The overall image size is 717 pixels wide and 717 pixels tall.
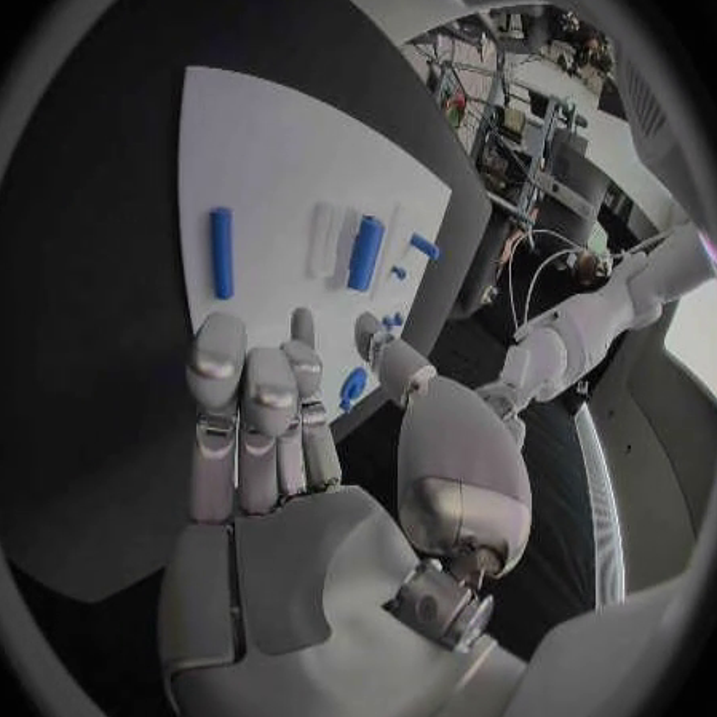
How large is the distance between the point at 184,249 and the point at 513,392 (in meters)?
0.410

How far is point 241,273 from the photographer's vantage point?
5.77 inches

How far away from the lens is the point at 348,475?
2.857 feet

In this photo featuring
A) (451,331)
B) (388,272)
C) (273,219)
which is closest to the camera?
(273,219)

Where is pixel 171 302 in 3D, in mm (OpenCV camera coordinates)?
(-134, -34, 115)

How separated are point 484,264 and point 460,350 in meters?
0.901

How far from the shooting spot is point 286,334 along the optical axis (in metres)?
0.211

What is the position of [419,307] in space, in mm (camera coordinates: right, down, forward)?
(139, -93, 473)

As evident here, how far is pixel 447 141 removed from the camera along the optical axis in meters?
0.235

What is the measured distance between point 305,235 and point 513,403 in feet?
1.124

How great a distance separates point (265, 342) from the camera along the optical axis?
19.7cm

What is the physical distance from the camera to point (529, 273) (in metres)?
2.191

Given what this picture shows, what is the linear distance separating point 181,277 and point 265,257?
67 millimetres

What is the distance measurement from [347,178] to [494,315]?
3.200m

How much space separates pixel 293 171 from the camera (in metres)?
0.132

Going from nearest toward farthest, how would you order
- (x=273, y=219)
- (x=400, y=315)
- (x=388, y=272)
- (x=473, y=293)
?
(x=273, y=219) < (x=388, y=272) < (x=400, y=315) < (x=473, y=293)

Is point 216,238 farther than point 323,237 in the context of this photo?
No

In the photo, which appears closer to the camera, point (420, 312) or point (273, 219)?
point (273, 219)

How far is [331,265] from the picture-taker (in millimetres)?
208

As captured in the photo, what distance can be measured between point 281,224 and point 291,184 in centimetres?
2.7

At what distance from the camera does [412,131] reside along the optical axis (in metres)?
0.187

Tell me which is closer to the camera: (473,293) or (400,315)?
(400,315)

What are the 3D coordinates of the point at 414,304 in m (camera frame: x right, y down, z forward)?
(0.118, -0.091, 0.437)
